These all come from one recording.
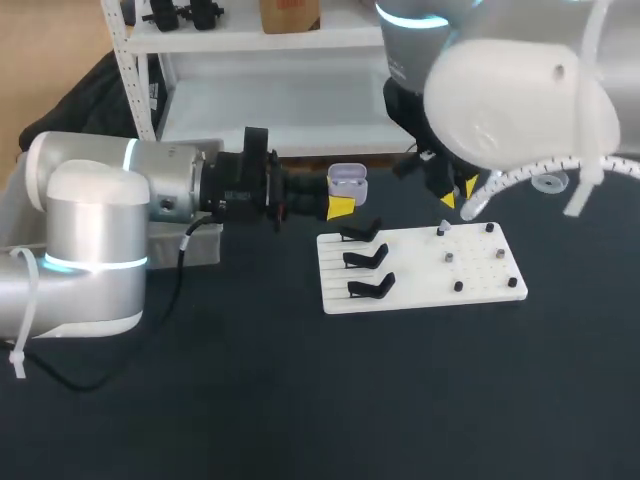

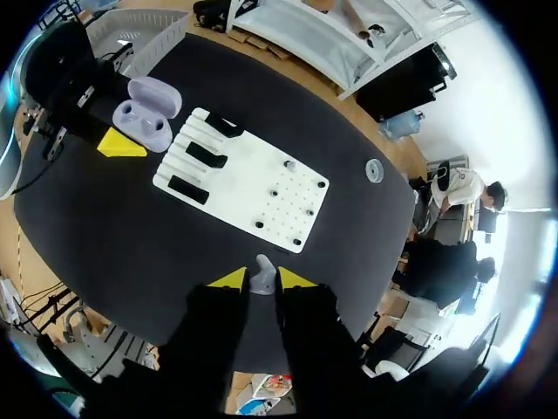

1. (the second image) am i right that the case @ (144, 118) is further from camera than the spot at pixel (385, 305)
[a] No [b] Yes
a
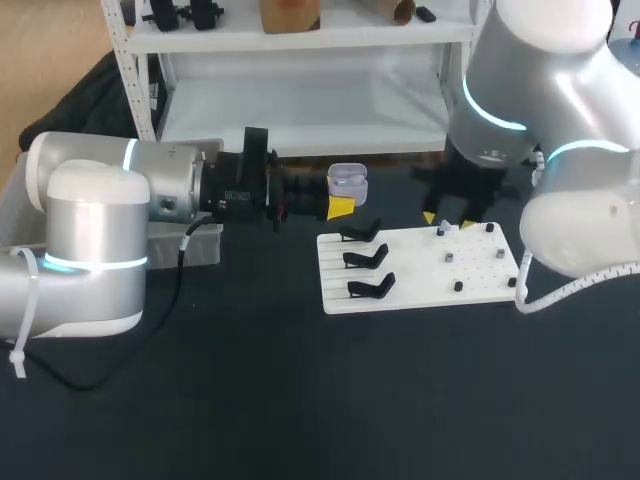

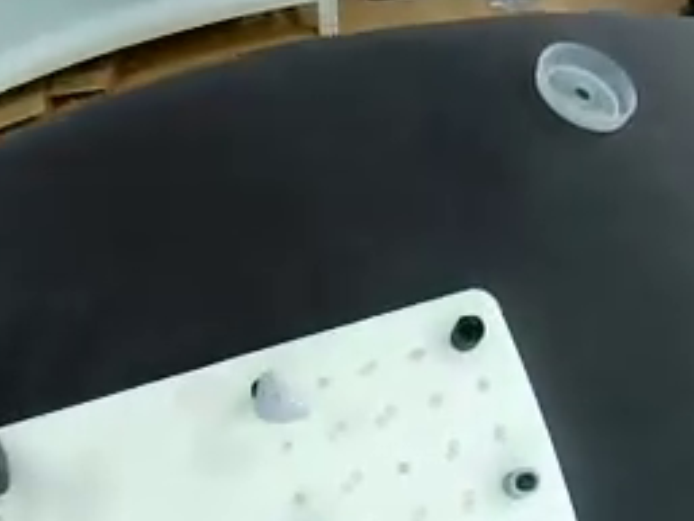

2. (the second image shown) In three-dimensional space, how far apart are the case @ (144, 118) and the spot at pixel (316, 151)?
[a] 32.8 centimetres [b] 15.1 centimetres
a
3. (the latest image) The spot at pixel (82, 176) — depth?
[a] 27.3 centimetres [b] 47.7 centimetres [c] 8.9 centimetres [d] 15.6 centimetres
a
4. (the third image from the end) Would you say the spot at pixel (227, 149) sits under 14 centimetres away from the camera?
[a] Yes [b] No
b
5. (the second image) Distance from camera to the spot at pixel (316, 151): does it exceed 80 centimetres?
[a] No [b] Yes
a
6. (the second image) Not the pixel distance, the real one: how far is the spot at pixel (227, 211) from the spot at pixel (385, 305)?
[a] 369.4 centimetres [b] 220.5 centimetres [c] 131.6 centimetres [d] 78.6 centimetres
b
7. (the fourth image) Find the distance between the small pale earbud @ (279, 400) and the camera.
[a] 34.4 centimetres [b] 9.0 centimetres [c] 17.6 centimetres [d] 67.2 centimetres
c
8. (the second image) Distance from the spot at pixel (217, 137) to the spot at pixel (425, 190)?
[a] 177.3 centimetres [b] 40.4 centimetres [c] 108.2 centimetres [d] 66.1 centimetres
a
